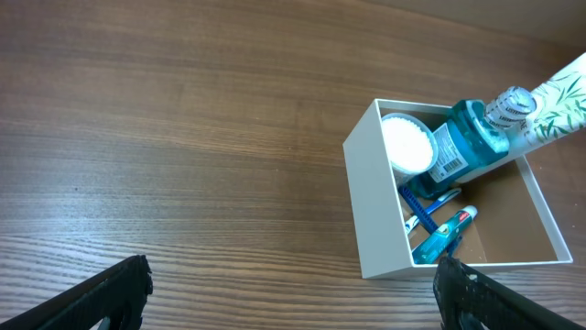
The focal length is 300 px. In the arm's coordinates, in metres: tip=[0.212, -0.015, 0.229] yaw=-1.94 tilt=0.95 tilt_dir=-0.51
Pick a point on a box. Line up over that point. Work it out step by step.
Box: pixel (514, 239)
Spot straight below the gripper: (243, 303)
Offset right in the picture ≈ 0.314 m
Offset up in the picture ≈ 0.074 m
Picture right, in the arm's axes = (cos(yaw), sin(yaw)) = (cos(-1.94), sin(-1.94)) = (-0.361, -0.933)
Picture up, in the arm's axes = (-sin(yaw), cos(yaw)) = (0.933, -0.361)
Move = offset right × picture right + offset up × picture up = 0.314 × (-0.361, -0.933) + 0.074 × (0.933, -0.361) = (-0.044, -0.320) m
Goal = tip + move = (0.212, -0.015) + (-0.044, -0.320) = (0.168, -0.335) m
Length of the move = √((-0.044)² + (-0.320)²) = 0.323 m
Lined up to begin with (within 0.02 m)? 0.323 ≥ 0.02, so no
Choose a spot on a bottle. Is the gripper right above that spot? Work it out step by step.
Bottle: pixel (471, 137)
Spot straight below the gripper: (243, 303)
Offset right in the picture ≈ 0.223 m
Offset up in the picture ≈ 0.164 m
Picture right, in the arm's axes = (cos(yaw), sin(yaw)) = (cos(-1.94), sin(-1.94)) = (-0.361, -0.933)
Picture up, in the arm's axes = (-sin(yaw), cos(yaw)) = (0.933, -0.361)
Move = offset right × picture right + offset up × picture up = 0.223 × (-0.361, -0.933) + 0.164 × (0.933, -0.361) = (0.073, -0.267) m
Goal = tip + move = (0.212, -0.015) + (0.073, -0.267) = (0.285, -0.282) m
Length of the move = √(0.073² + (-0.267)²) = 0.277 m
Lined up (within 0.02 m)? 0.277 ≥ 0.02, so no
